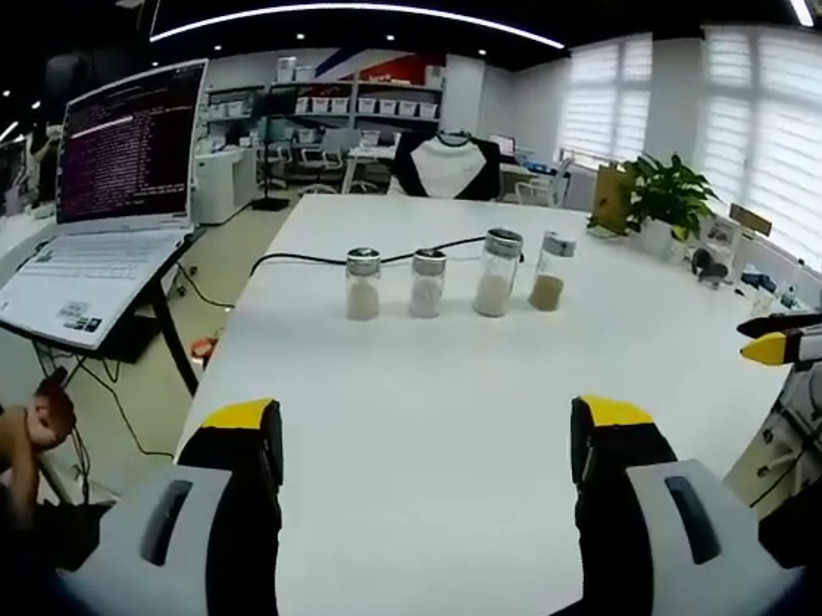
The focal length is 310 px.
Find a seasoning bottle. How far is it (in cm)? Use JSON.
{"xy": [502, 244], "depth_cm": 41.0}
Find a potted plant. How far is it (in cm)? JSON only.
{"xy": [669, 196], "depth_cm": 76.6}
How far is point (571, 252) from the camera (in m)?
0.45
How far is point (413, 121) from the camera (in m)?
4.57
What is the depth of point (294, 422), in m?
0.24
